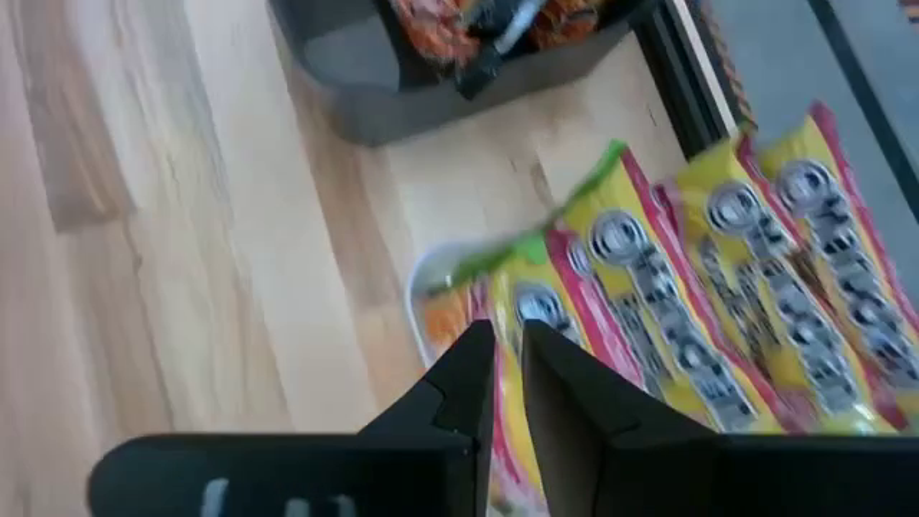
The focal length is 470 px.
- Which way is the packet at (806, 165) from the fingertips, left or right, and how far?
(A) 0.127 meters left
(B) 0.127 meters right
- (B)
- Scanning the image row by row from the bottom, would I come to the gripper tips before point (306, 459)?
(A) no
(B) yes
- (A)
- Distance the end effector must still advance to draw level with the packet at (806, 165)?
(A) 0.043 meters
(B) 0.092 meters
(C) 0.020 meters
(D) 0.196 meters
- (B)
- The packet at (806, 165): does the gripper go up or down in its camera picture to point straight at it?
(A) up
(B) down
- (A)
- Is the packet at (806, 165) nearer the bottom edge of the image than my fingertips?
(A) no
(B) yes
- (A)
